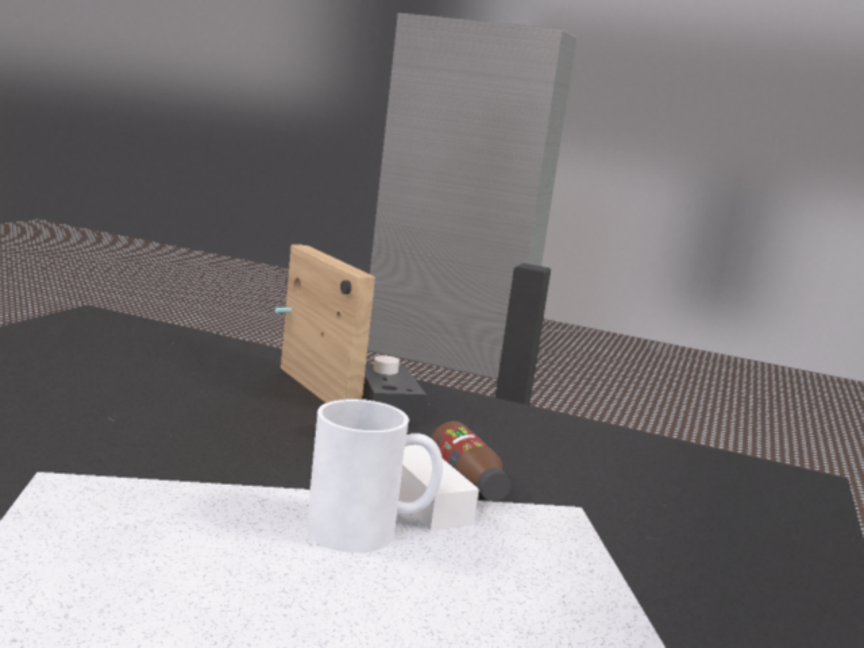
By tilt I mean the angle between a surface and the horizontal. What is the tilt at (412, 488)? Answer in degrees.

90 degrees

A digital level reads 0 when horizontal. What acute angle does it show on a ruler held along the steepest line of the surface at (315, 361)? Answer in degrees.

90 degrees

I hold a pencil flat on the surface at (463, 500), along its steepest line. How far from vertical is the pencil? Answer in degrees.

0 degrees

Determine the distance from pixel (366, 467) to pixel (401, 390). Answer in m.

0.338 m

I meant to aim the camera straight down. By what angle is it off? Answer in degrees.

76 degrees

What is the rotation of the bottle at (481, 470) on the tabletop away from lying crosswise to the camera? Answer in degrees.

68 degrees

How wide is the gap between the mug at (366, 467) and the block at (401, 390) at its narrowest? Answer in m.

0.241 m

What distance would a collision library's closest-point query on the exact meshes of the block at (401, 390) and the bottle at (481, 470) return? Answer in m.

0.114 m

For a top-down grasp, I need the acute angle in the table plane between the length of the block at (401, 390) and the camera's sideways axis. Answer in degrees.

76 degrees

